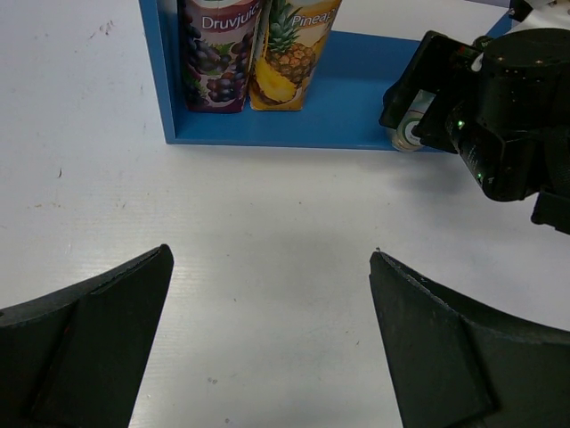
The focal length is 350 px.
- the spot at (110, 313) range from camera (millimetres): 99
- sensor-to-spot at (291, 333) distance (millimetres): 388
- distance from camera to the spot at (344, 198) (millimetres): 456
- 3D dist the spot at (110, 313) to the spot at (438, 356) (millimetres): 88
- the spot at (274, 396) distance from lens (millimetres): 364
- viewer distance to the spot at (200, 199) (millimetres): 415
- farther of the spot at (438, 356) and the spot at (397, 276): spot at (397, 276)
- distance between the spot at (274, 396) and the spot at (397, 276) (millimetres): 305
